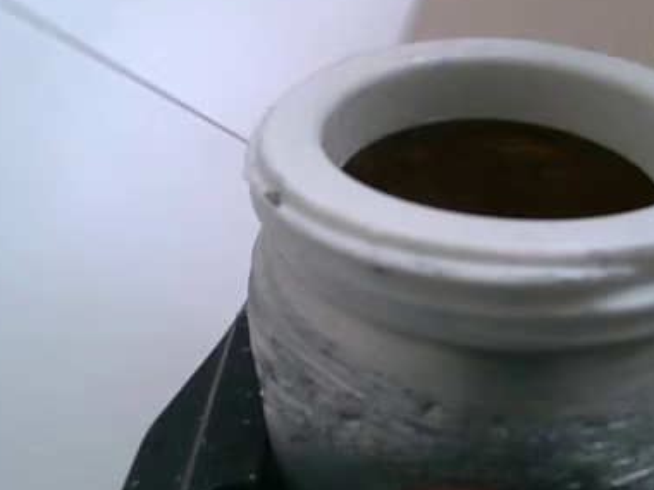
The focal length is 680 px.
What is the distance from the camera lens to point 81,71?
2.106 ft

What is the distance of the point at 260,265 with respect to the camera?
0.199 feet

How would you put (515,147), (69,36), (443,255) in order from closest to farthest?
(443,255) → (515,147) → (69,36)

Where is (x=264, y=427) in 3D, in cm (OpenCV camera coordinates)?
(-0.6, 1.8, 6.6)

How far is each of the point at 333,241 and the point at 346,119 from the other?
0.053 feet

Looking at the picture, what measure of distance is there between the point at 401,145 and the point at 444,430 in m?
0.030

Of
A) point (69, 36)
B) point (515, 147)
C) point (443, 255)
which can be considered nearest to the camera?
point (443, 255)

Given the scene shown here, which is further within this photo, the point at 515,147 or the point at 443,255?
the point at 515,147

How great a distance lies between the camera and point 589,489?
54 mm

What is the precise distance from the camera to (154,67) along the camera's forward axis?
669 mm

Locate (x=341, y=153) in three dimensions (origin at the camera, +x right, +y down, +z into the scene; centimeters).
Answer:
(0.2, -0.9, 6.5)

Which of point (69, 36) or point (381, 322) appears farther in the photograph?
point (69, 36)

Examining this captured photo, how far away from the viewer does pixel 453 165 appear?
7.1cm

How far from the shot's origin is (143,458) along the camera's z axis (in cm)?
6.4

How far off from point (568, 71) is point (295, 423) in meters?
0.042

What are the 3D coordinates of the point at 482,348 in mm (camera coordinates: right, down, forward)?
(12, 8, 51)

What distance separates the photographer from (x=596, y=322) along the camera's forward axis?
0.160 ft

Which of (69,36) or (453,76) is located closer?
(453,76)

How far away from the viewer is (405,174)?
7.1cm

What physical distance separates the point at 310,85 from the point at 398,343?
26 millimetres

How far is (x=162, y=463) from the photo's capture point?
6.3 cm
